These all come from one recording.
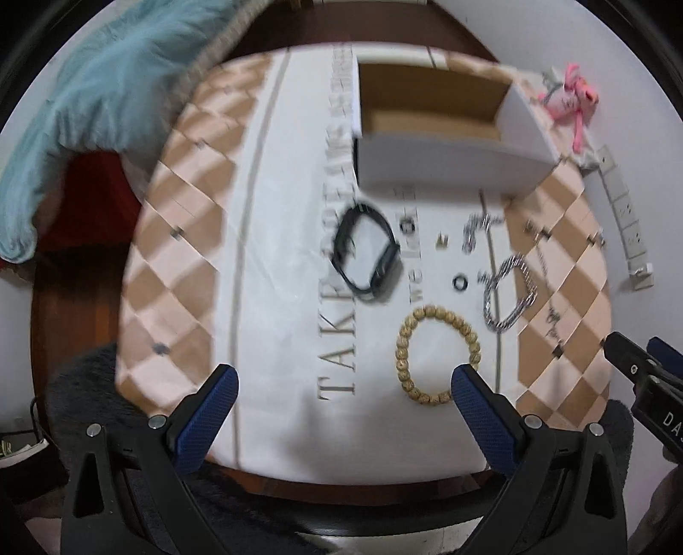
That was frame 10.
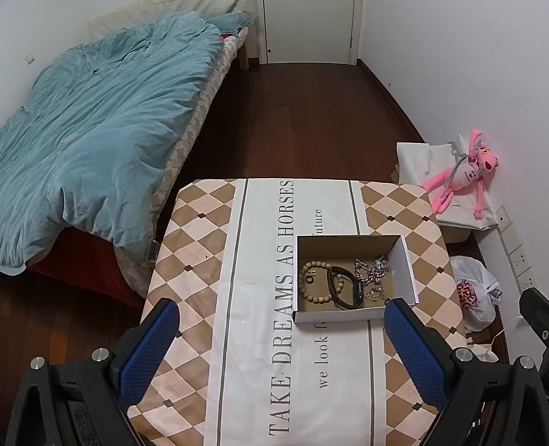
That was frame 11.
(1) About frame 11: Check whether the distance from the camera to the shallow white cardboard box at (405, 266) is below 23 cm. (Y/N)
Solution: N
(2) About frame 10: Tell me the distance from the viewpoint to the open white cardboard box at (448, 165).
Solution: 18.2 cm
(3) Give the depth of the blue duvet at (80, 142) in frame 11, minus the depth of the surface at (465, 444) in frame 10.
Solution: 25.0 cm
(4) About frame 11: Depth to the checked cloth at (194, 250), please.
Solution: 46.6 cm
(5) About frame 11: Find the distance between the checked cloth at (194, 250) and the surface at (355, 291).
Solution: 29.5 cm
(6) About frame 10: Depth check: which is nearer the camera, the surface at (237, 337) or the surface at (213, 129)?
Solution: The surface at (237, 337)
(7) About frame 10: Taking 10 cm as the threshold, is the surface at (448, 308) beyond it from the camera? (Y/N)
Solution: Y
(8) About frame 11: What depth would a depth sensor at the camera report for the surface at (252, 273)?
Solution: 43.6 cm
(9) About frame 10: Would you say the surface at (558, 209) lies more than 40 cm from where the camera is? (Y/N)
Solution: N
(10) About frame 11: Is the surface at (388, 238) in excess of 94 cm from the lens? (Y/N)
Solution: N
